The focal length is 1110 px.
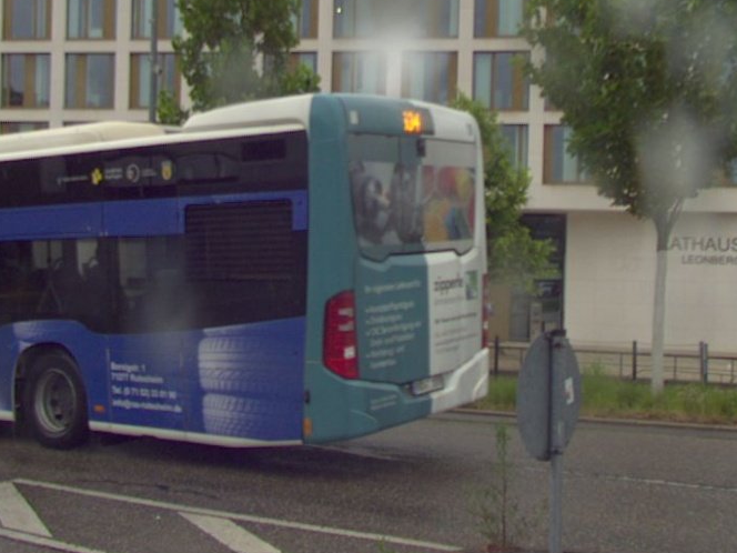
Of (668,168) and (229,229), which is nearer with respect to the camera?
(229,229)

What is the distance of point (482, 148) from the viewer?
878 cm

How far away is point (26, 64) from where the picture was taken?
174 feet

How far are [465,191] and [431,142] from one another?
589 millimetres

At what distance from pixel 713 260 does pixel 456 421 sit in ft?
149

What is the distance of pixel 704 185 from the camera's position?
15.7 metres

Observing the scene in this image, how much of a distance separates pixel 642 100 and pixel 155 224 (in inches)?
350

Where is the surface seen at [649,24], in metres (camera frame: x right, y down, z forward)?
(4.04, -3.53, 16.37)

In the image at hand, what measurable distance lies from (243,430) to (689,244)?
45.4m

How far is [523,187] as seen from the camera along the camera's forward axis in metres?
9.38

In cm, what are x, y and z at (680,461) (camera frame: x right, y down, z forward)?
(273, 158, 1001)

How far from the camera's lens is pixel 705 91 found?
47.1ft

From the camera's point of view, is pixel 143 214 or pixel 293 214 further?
pixel 143 214

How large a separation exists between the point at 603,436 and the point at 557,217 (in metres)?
3.15

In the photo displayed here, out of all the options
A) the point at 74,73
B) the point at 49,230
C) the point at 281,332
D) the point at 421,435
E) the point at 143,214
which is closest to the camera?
the point at 421,435

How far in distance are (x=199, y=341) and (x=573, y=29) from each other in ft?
28.3

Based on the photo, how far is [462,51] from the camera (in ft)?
168

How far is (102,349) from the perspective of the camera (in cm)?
1016

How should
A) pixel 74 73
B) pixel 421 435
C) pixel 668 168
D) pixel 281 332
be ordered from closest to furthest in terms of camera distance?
pixel 421 435, pixel 281 332, pixel 668 168, pixel 74 73

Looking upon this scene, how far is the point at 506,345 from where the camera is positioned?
29.4 ft

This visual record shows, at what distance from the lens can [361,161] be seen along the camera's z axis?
326 inches

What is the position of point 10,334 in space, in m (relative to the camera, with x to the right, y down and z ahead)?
(-3.45, 0.55, 10.44)
